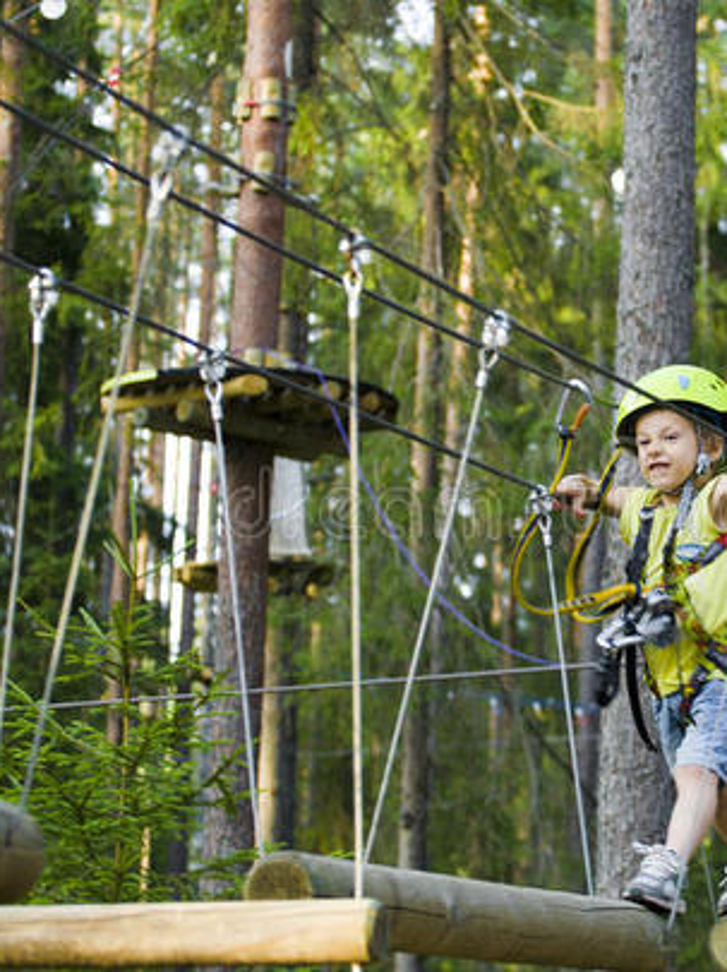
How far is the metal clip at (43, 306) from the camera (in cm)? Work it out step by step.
Opposite edges: (40, 269), (42, 343)
Physical span ≈ 16.2 cm
Span in pixels = √((42 − 40)² + (343 − 269)²) = 74 px
Focal length ≈ 1880 px
Distance = focal length × physical span ÷ span in pixels = 1880 × 16.2 ÷ 74 = 411.6 cm
